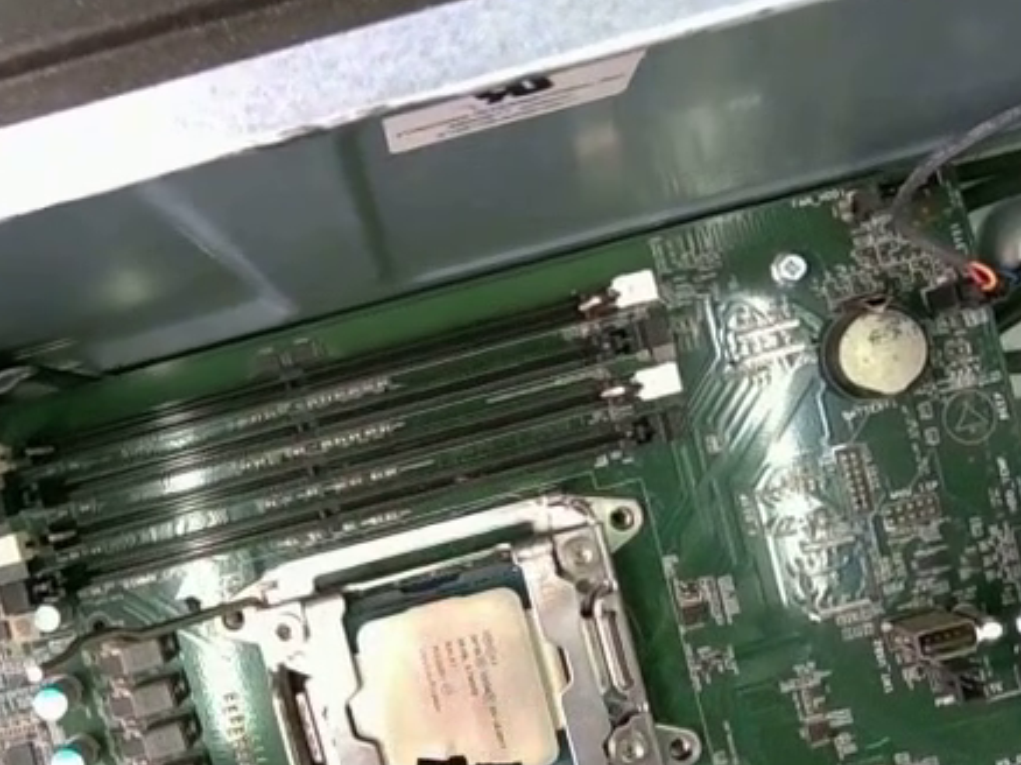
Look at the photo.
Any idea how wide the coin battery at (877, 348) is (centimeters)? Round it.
2 centimeters.
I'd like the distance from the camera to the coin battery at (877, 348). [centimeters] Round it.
21 centimeters.
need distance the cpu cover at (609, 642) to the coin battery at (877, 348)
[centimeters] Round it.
9 centimeters.
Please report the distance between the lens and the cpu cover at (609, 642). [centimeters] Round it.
21 centimeters.
